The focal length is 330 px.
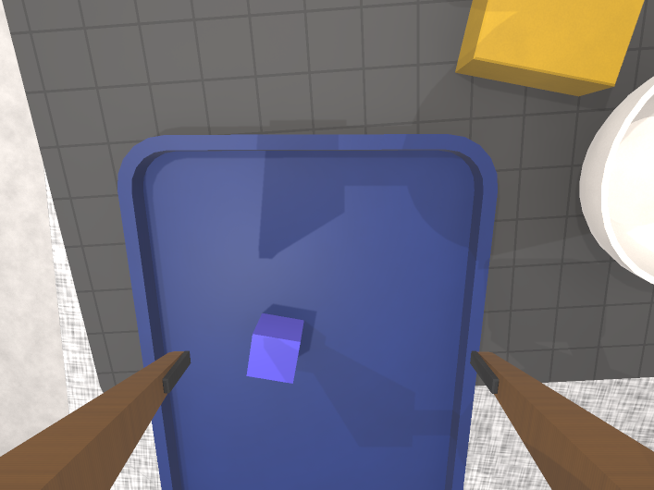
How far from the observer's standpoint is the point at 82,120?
18.7 cm

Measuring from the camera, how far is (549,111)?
0.18 meters

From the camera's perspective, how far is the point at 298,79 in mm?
181

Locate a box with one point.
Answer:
[549, 41]

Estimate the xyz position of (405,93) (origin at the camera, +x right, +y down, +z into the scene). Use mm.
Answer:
(43, -82, 182)

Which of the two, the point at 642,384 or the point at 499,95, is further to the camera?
the point at 642,384

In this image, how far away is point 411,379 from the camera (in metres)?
0.22

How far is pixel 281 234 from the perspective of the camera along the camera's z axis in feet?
0.65

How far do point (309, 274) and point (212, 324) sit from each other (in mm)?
71

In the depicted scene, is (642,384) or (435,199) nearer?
(435,199)

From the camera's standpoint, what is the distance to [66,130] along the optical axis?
0.617 feet

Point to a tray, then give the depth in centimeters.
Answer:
(331,268), 20.2 centimeters

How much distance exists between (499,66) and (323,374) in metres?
0.20

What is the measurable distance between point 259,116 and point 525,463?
0.29 m

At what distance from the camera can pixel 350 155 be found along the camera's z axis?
187mm

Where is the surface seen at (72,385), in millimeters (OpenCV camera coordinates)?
(-172, 96, 227)

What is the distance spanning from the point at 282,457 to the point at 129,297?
0.15m

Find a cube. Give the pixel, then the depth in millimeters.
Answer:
(275,348), 185 millimeters

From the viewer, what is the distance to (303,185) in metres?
0.19

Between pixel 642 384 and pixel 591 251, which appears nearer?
pixel 591 251
